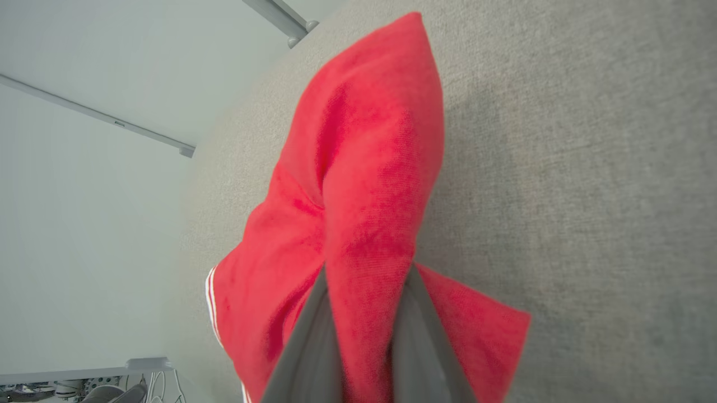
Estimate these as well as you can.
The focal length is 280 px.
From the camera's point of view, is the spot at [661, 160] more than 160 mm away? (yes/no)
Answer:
No
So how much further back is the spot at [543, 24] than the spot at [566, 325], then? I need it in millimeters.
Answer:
28
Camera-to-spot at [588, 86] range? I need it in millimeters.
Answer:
109
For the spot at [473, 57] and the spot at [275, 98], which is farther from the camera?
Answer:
spot at [275, 98]
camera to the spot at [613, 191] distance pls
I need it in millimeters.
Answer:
97
